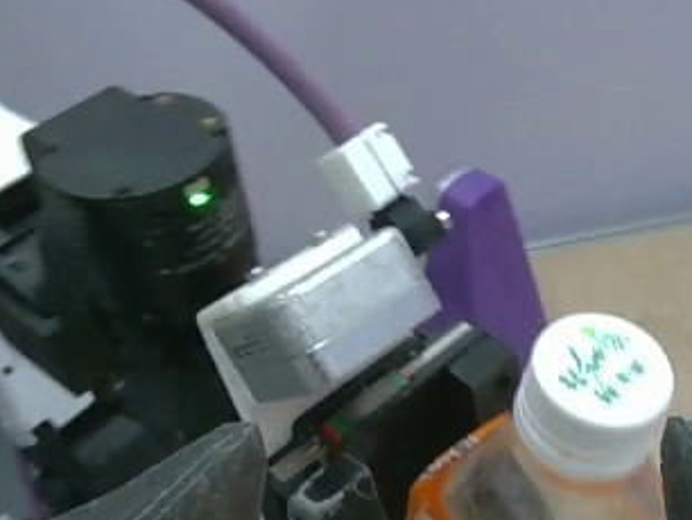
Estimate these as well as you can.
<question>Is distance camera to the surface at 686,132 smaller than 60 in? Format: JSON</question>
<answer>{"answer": true}</answer>
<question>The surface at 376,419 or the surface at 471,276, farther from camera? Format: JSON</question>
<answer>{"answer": "surface at 471,276"}</answer>
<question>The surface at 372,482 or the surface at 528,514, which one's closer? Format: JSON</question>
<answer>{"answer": "surface at 528,514"}</answer>
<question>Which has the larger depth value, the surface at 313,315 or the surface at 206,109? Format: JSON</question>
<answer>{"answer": "surface at 206,109"}</answer>
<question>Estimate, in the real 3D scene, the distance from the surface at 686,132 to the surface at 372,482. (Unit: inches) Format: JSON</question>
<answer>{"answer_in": 27.6}</answer>
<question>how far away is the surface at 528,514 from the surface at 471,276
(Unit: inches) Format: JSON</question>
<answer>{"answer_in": 15.8}</answer>
